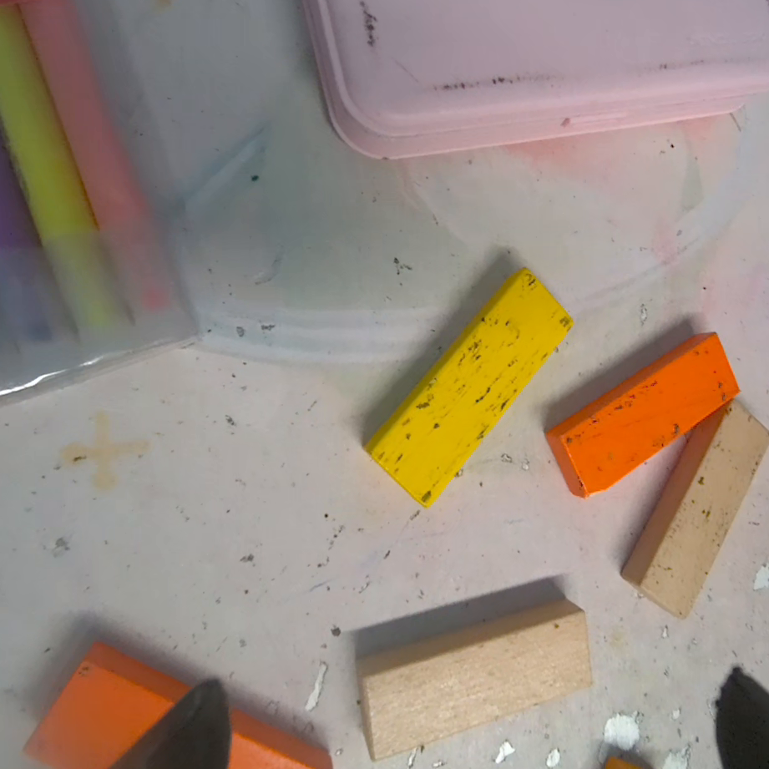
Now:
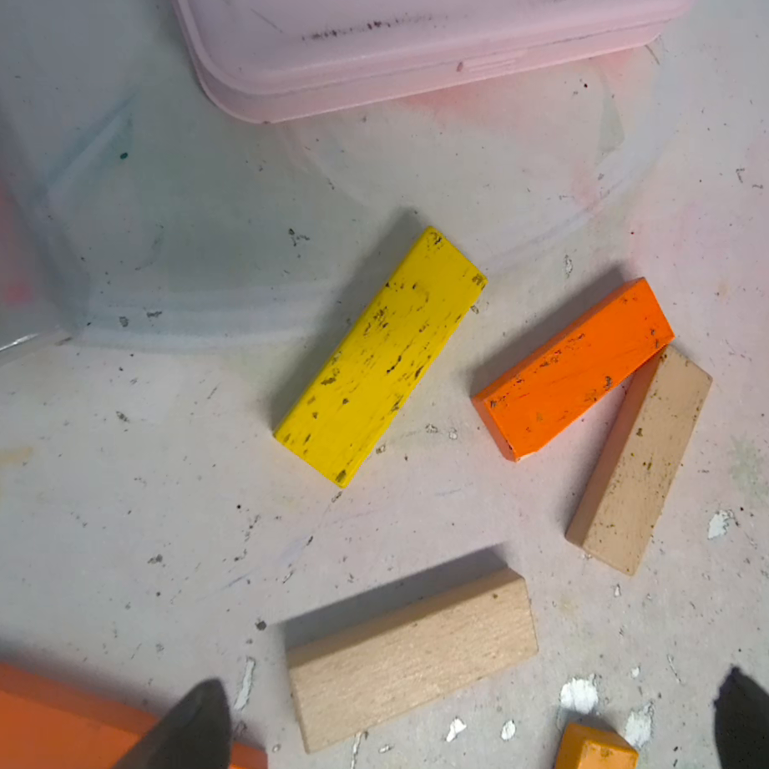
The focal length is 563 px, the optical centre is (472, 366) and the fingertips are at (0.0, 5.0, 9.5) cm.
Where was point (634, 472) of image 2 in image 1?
[693, 518]
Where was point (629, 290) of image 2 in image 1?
[702, 343]
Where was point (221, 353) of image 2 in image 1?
[324, 369]
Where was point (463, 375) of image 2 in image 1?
[540, 409]
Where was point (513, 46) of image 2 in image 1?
[617, 107]
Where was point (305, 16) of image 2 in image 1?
[438, 68]
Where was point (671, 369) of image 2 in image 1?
[735, 423]
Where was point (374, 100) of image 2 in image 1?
[482, 145]
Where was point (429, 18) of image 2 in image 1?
[547, 78]
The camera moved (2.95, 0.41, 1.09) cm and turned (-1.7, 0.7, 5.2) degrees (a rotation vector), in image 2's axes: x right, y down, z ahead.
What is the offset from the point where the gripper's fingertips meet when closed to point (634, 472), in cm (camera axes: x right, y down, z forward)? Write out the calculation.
Same point in image 1: (693, 518)
Lens distortion: small
With the camera's turn undone = (693, 518) rotated by (1.7, -0.7, -5.2) degrees = (696, 480)
Shift in x = 696 - 634 = 62 px
Pixels from centre = 696 - 472 = 224 px
Depth = (focal length * move right - pixels from centre * move ahead) / shift = (563 * 2.95 - 224 * 1.09) / 62 = (1660.85 - 244.16) / 62 = 1416.69 / 62 = 22.8 cm
Right of the camera ≈ 6.6 cm
Down from the camera ≈ 4.0 cm
From the fingertips = (right, down, depth) - fingertips = (6.6, 4.0, 22.8) - (0.0, 5.0, 9.5) = (6.6, -1.0, 13.3) cm
Between the fingers? no
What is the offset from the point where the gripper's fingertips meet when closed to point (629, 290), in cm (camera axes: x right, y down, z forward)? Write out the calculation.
Same point in image 1: (702, 343)
Lens distortion: small
With the camera's turn undone = (702, 343) rotated by (1.7, -0.7, -5.2) degrees = (691, 306)
Shift in x = 691 - 629 = 62 px
Pixels from centre = 691 - 472 = 219 px
Depth = (focal length * move right - pixels from centre * move ahead) / shift = (563 * 2.95 - 219 * 1.09) / 62 = (1660.85 - 238.71) / 62 = 1422.14 / 62 = 22.9 cm
Right of the camera ≈ 6.4 cm
Down from the camera ≈ -2.9 cm
From the fingertips = (right, down, depth) - fingertips = (6.4, -2.9, 22.9) - (0.0, 5.0, 9.5) = (6.4, -7.9, 13.4) cm
Between the fingers? no
